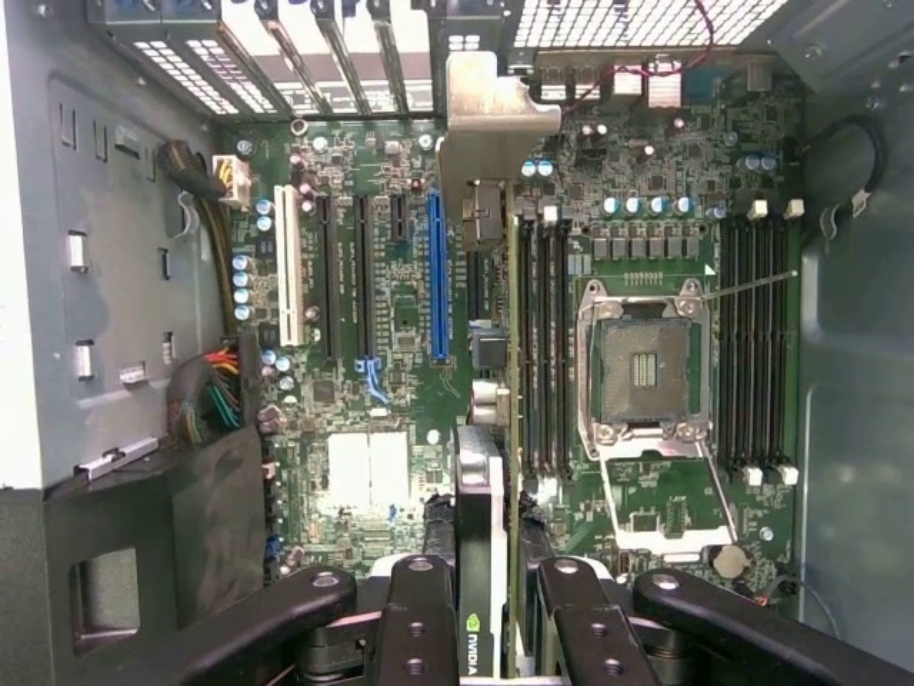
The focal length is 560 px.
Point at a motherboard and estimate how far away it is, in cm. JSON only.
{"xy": [646, 213], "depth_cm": 31.4}
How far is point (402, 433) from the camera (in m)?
0.319
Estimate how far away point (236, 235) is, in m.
0.312
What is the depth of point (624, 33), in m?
0.260
